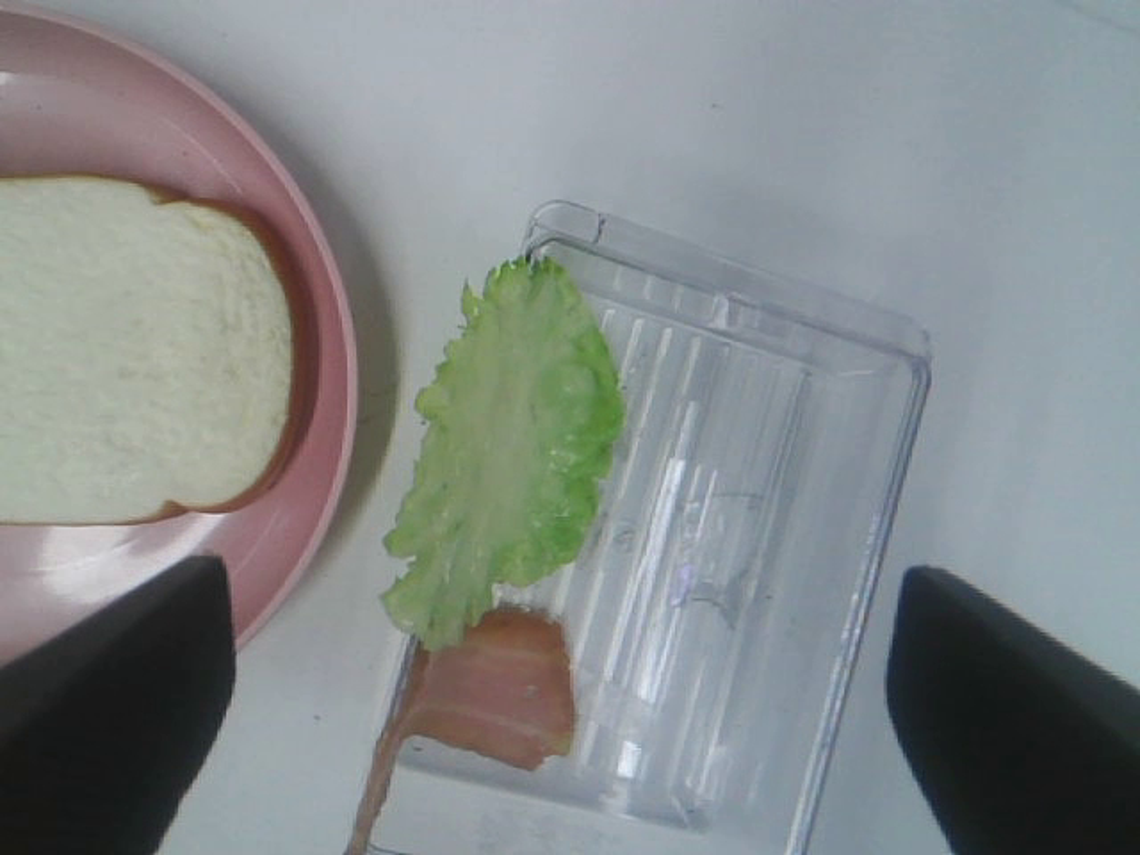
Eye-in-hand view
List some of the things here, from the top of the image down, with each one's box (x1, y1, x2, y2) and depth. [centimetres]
1. pink plate: [0, 4, 356, 663], 26.8 cm
2. white bread slice: [0, 176, 294, 524], 25.9 cm
3. clear plastic tray: [401, 203, 930, 853], 31.8 cm
4. green lettuce leaf: [383, 258, 623, 650], 26.8 cm
5. pink ham slice: [346, 607, 575, 855], 29.7 cm

